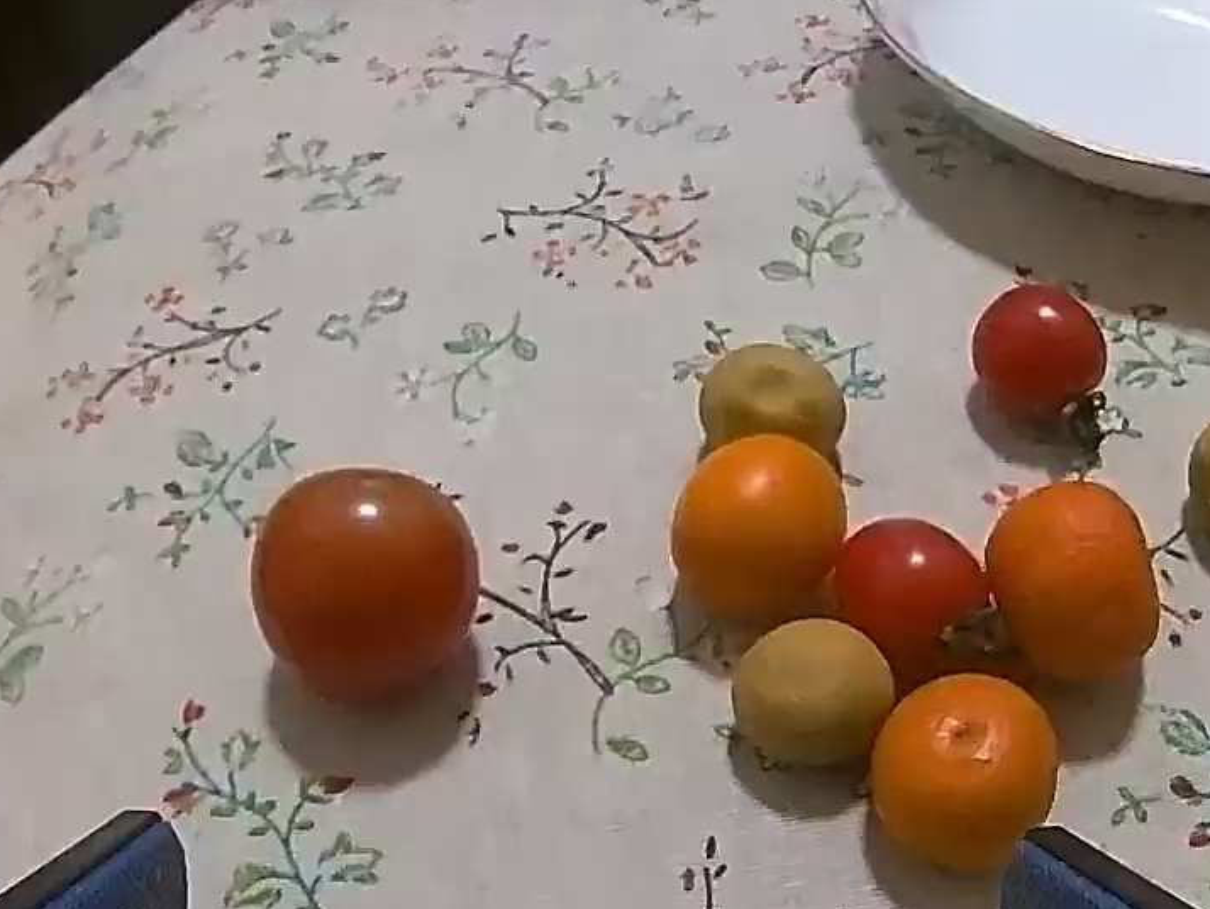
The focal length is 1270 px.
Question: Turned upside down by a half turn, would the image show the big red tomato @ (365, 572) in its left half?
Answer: No.

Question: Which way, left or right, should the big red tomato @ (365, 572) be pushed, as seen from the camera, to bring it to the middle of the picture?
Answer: Right.

